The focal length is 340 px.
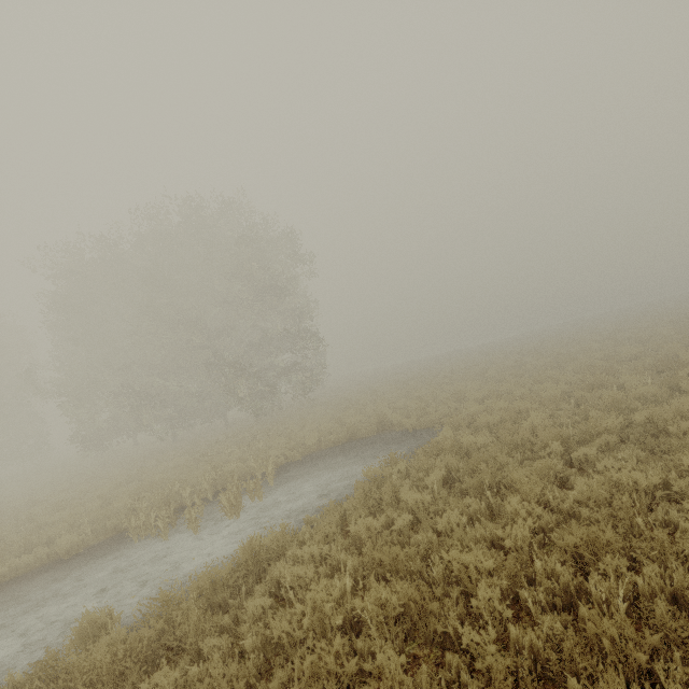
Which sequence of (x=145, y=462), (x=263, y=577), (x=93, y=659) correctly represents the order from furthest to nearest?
1. (x=145, y=462)
2. (x=263, y=577)
3. (x=93, y=659)

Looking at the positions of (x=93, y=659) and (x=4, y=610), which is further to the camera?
(x=4, y=610)

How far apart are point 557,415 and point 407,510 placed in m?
6.15

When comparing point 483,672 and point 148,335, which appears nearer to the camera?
point 483,672

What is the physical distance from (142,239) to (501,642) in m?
29.4

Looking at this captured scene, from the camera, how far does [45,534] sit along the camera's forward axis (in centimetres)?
1048

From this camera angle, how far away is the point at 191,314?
22.8 meters

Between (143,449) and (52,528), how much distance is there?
43.6 ft

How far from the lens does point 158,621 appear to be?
481cm

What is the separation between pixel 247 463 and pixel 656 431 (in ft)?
40.4

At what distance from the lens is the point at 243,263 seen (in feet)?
76.3

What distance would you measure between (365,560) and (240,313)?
2161 centimetres

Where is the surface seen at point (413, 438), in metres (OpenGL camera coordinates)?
(2.50, -3.39, -12.40)

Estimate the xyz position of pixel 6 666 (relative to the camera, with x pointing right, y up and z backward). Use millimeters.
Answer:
(-5450, -5206, -5562)

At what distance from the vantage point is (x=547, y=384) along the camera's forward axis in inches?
506

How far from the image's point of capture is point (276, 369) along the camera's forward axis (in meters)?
25.0

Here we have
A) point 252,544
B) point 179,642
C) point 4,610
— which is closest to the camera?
point 179,642

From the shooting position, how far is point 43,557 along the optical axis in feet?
30.8

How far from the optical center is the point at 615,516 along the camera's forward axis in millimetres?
4941

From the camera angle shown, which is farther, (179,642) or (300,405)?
(300,405)

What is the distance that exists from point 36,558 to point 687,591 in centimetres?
1360

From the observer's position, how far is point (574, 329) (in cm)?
3362

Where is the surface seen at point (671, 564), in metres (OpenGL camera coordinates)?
(3.59, -2.42, -3.78)
